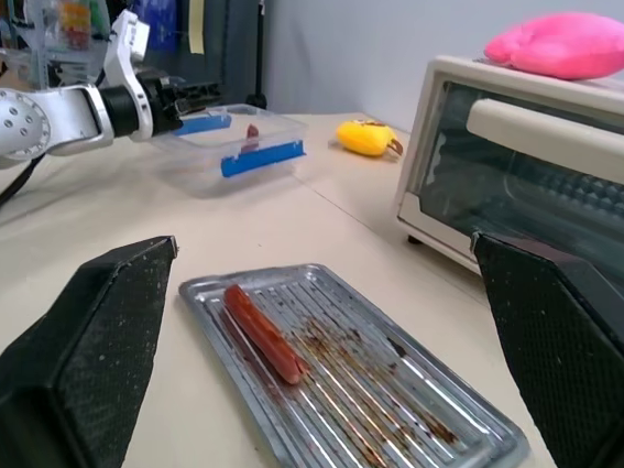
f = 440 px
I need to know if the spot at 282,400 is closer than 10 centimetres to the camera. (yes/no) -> no
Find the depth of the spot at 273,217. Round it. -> 49 centimetres
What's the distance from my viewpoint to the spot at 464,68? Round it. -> 37 centimetres
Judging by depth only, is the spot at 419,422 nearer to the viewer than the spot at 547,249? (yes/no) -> no
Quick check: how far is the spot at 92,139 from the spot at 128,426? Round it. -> 38 centimetres
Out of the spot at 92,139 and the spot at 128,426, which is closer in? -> the spot at 128,426
